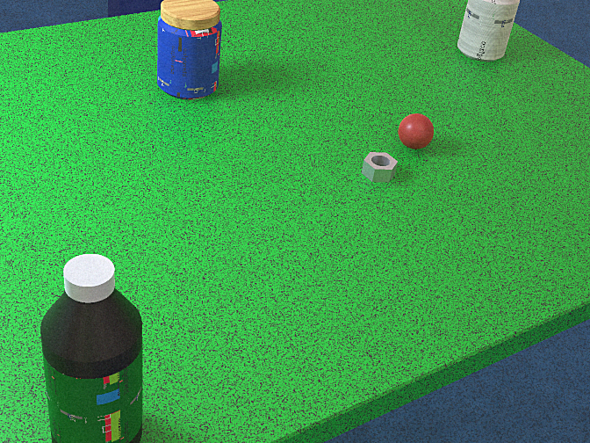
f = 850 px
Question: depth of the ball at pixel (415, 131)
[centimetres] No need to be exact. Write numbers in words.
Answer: Ninety-three centimetres.

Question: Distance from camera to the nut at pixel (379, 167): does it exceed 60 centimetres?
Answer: Yes.

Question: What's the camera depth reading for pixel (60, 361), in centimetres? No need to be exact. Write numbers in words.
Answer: Fifty-two centimetres.

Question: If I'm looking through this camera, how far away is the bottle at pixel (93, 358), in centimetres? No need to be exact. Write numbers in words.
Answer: Fifty-two centimetres.

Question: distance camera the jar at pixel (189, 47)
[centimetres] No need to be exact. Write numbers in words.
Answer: Ninety-four centimetres.

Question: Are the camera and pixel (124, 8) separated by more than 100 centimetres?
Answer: Yes.

